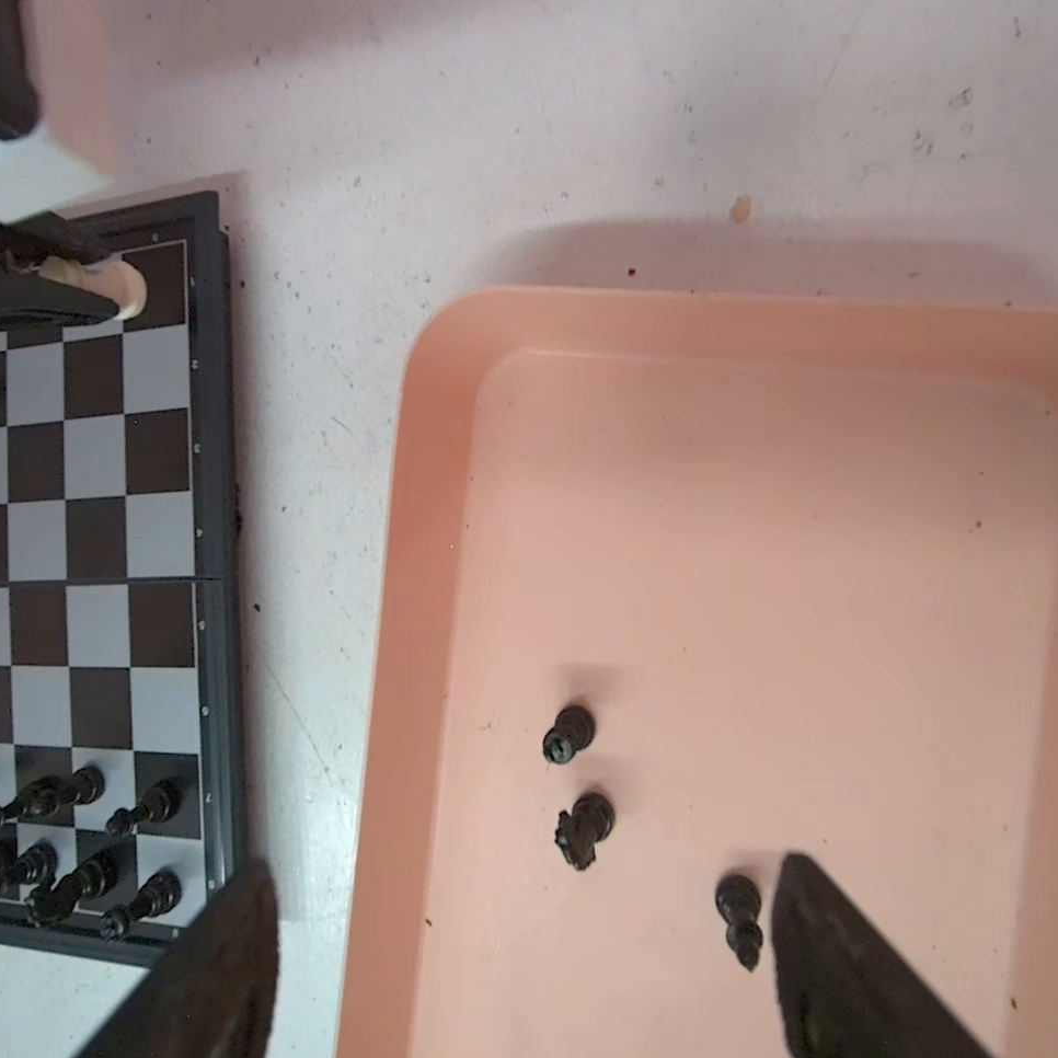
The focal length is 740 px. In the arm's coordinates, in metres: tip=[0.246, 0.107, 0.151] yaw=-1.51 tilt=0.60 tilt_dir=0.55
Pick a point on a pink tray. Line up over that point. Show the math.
Pink tray: pixel (755, 528)
Going straight down, the gripper lands at: (647, 680)
Error right in the picture ≈ 0.032 m
Error up in the picture ≈ 0.044 m
Picture right, in the arm's axes = (cos(yaw), sin(yaw)) = (cos(-1.51), sin(-1.51)) = (0.061, -0.998)
Picture up, in the arm's axes = (-sin(yaw), cos(yaw)) = (0.998, 0.061)
Move = error right * picture right + error up * picture up = 0.032 * (0.061, -0.998) + 0.044 * (0.998, 0.061) = (0.046, -0.029) m
Goal = tip + move = (0.246, 0.107) + (0.046, -0.029) = (0.292, 0.078) m
Distance to move = sqrt(0.046^2 + (-0.029)^2) = 0.054 m
Lined up before moving (within 0.02 m)? 0.054 >= 0.02, so no
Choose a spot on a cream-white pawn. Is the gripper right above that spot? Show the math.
Cream-white pawn: pixel (123, 285)
Going straight down, the gripper lands at: (647, 680)
Error right in the picture ≈ -0.160 m
Error up in the picture ≈ 0.116 m
Picture right, in the arm's axes = (cos(yaw), sin(yaw)) = (cos(-1.51), sin(-1.51)) = (0.061, -0.998)
Picture up, in the arm's axes = (-sin(yaw), cos(yaw)) = (0.998, 0.061)
Move = error right * picture right + error up * picture up = -0.160 * (0.061, -0.998) + 0.116 * (0.998, 0.061) = (0.106, 0.167) m
Goal = tip + move = (0.246, 0.107) + (0.106, 0.167) = (0.352, 0.274) m
Distance to move = sqrt(0.106^2 + 0.167^2) = 0.198 m
Lined up (within 0.02 m)? 0.198 >= 0.02, so no
